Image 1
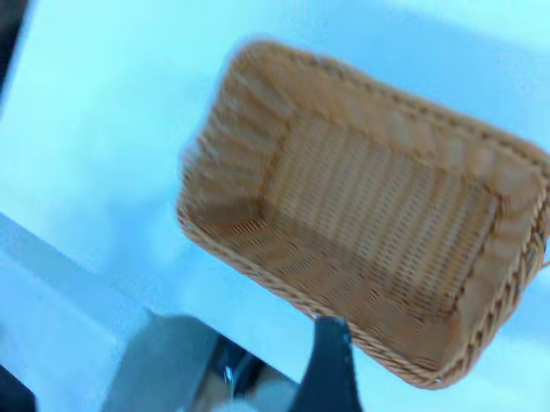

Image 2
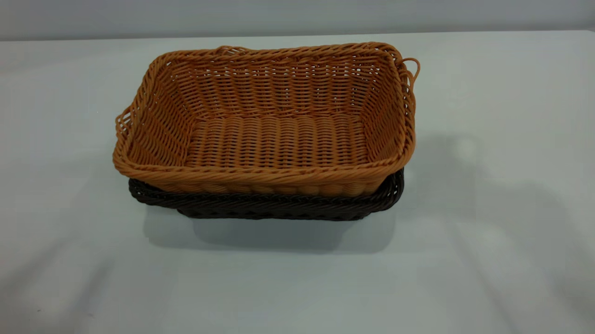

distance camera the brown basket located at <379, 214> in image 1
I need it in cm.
The camera sees the brown basket located at <379, 214> in image 1 at a depth of 54.5 centimeters.

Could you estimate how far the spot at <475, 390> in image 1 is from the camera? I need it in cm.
Seen from the camera, the spot at <475, 390> in image 1 lies at a depth of 51.2 centimeters.

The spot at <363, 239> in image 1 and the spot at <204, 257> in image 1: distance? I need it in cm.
A string stretched from the spot at <363, 239> in image 1 to the spot at <204, 257> in image 1 would measure 21.1 centimeters.

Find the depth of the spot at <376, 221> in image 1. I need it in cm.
The distance between the lens and the spot at <376, 221> in image 1 is 54.5 centimeters.

